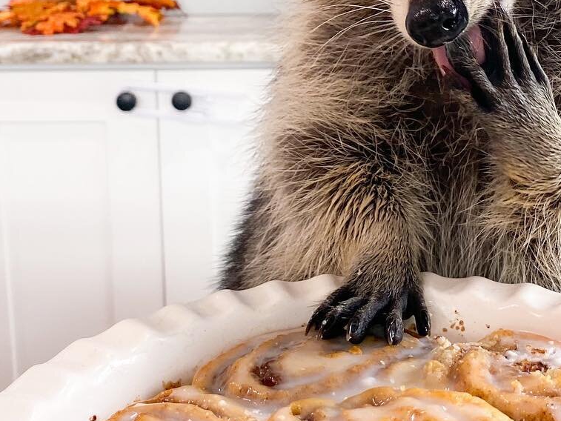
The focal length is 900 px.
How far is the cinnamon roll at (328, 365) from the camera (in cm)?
79.0
